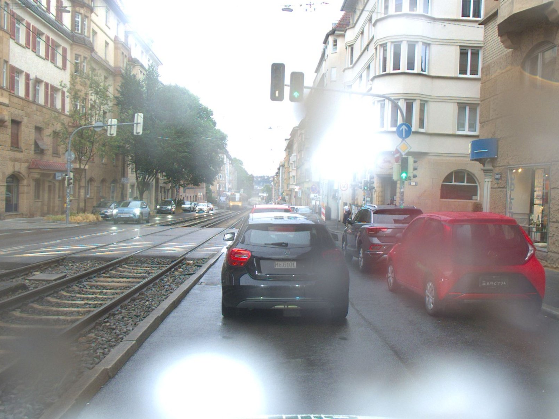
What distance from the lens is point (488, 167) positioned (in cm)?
1724

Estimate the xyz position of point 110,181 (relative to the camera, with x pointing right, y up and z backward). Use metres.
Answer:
(-17.38, 2.77, -57.98)

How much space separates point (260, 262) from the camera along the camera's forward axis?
736 cm

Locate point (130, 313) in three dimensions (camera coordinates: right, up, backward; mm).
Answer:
(-2188, -1452, -8279)

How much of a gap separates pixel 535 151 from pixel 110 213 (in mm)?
34158

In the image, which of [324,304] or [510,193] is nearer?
[324,304]

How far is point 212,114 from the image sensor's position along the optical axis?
78.2 m

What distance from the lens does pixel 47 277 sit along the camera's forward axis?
11.7 meters

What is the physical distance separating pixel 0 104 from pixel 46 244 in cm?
1791

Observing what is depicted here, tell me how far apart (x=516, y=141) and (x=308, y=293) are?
1086 cm

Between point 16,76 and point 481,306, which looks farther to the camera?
point 16,76

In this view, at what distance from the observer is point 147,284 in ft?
35.2

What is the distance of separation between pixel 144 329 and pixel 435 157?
2911 centimetres

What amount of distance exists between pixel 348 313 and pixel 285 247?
117 cm

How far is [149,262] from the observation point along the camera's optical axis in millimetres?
15414

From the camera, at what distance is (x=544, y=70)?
579 inches

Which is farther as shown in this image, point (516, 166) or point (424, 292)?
point (516, 166)

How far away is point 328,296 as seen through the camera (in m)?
7.31

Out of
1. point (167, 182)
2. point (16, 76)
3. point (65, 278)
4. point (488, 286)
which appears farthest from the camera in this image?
point (167, 182)

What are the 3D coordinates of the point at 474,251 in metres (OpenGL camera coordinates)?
(2.75, -0.57, -7.93)

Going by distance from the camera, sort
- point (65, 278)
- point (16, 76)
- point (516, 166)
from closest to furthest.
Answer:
point (65, 278) < point (516, 166) < point (16, 76)

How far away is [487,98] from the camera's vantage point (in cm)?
1791

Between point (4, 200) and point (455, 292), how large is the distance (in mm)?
33311
